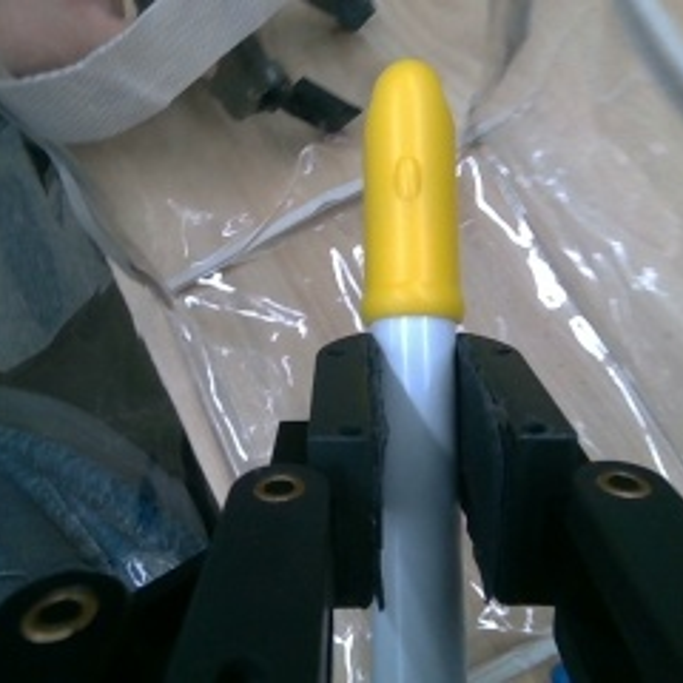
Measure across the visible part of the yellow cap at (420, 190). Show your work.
True size ≈ 1.9 cm
Endpoints: (364, 192), (452, 189)
Size in pixels = √((452 - 364)² + (192 - 189)²) = 88 px
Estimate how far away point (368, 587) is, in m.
0.079
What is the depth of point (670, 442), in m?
0.288
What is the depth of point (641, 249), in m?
0.319
